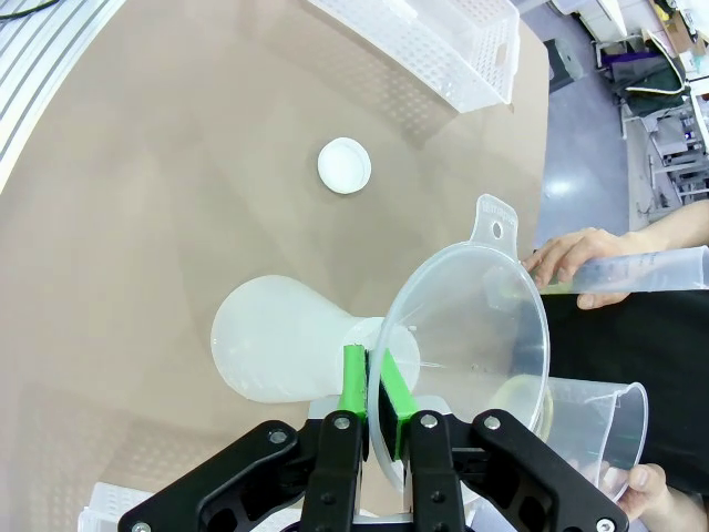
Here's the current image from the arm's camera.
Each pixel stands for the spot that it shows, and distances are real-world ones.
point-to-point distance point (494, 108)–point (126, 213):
49cm
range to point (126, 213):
27cm
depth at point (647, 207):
341cm
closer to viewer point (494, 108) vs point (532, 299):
point (532, 299)
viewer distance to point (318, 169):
37cm
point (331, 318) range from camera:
36cm
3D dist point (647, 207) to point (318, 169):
437cm
